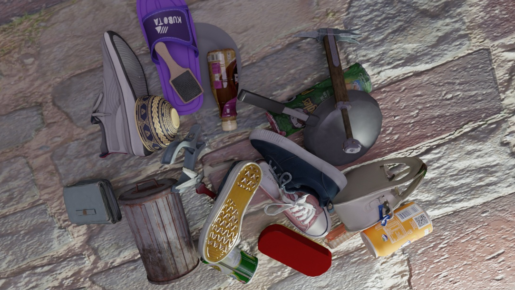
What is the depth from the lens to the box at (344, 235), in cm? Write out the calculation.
Edge pixels: (325, 243), (393, 211)
True size parallel to the image plane ≈ 17.1 cm
Apparent size = √((393 - 325)² + (243 - 211)²) = 75 px
Focal length ≈ 440 px
Depth = focal length · true size / apparent size = 440 · 17.1 / 75 = 100.3 cm
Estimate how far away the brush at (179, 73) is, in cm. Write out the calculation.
Edge pixels: (157, 42), (195, 98)
True size parallel to the image plane ≈ 13.2 cm
Apparent size = √((195 - 157)² + (98 - 42)²) = 68 px
Depth = focal length · true size / apparent size = 440 · 13.2 / 68 = 85.4 cm
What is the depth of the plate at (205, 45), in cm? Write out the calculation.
Edge pixels: (204, 22), (188, 114)
True size parallel to the image plane ≈ 19.9 cm
Apparent size = √((204 - 188)² + (114 - 22)²) = 93 px
Depth = focal length · true size / apparent size = 440 · 19.9 / 93 = 94.2 cm
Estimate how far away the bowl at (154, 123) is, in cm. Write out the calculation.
Edge pixels: (155, 95), (155, 151)
True size parallel to the image plane ≈ 11.2 cm
Apparent size = 151 - 95 = 56 px
Depth = focal length · true size / apparent size = 440 · 11.2 / 56 = 88.0 cm
